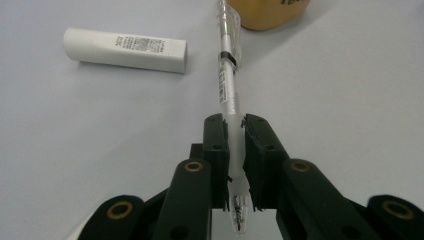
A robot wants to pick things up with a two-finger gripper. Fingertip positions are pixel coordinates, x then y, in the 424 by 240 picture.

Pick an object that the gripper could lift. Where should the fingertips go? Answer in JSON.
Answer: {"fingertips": [[81, 88], [170, 31]]}

